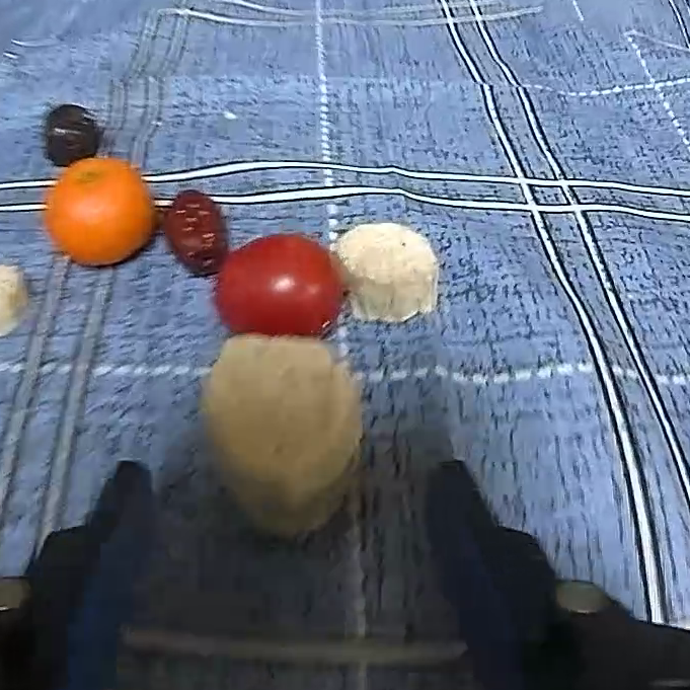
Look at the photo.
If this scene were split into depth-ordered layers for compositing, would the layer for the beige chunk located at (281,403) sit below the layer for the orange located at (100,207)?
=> No
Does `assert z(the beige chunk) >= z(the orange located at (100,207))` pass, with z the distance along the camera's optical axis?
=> No
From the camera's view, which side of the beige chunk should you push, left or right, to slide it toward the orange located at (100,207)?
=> Right
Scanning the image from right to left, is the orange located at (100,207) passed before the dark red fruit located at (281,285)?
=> No
